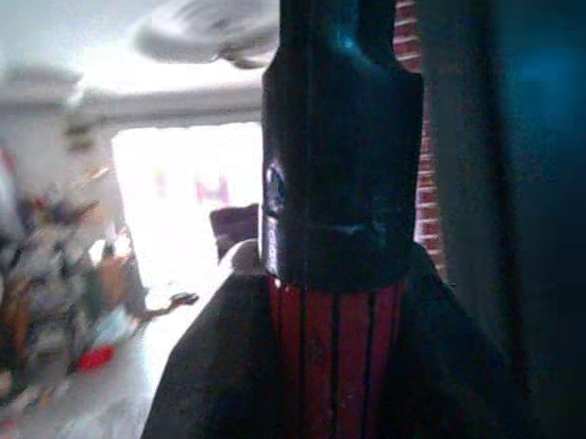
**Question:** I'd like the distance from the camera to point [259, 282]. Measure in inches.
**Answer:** Maybe 2.7 in.

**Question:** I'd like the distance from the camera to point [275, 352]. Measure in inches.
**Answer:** Maybe 2.6 in.

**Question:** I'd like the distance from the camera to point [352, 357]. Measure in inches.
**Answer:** Maybe 2.4 in.

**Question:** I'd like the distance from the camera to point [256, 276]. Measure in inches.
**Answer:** Maybe 2.7 in.

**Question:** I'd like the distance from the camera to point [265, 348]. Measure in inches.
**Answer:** Maybe 2.5 in.

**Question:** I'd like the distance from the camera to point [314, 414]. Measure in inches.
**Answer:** Maybe 2.6 in.

